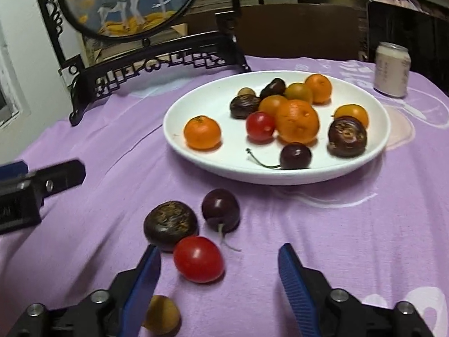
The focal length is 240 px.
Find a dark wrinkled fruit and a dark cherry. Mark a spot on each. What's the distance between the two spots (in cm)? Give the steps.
Dark wrinkled fruit: pixel (170, 224), depth: about 16.2 cm
Dark cherry: pixel (221, 209), depth: about 16.3 cm
Offset across the image: about 3.6 cm
Depth offset = 16.3 - 16.2 = 0.1 cm
Total distance = sqrt(offset across the image^2 + depth offset^2) = sqrt(3.6^2 + 0.1^2) = 3.6 cm
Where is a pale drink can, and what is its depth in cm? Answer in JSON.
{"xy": [392, 69], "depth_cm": 28.6}
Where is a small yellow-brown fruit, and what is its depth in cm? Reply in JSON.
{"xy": [164, 314], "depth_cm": 12.0}
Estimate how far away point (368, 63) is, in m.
0.444
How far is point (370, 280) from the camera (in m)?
0.126
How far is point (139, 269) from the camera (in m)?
0.093
